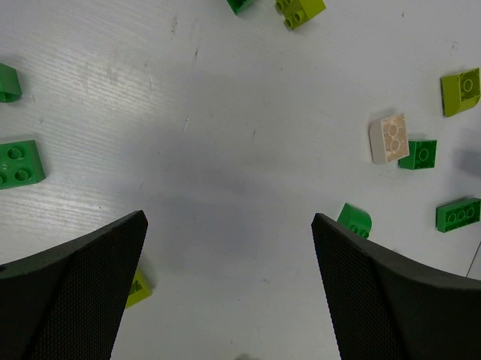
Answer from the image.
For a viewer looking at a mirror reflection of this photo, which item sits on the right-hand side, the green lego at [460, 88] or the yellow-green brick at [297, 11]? the yellow-green brick
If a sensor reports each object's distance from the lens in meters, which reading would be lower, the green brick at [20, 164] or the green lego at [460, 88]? the green brick
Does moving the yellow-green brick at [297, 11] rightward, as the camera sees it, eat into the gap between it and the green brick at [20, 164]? no
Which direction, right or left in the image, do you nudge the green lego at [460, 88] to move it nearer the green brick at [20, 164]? left
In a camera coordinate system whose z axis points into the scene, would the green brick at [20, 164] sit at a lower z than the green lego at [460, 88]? yes
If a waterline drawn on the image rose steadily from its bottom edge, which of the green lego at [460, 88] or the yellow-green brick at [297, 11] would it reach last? the yellow-green brick
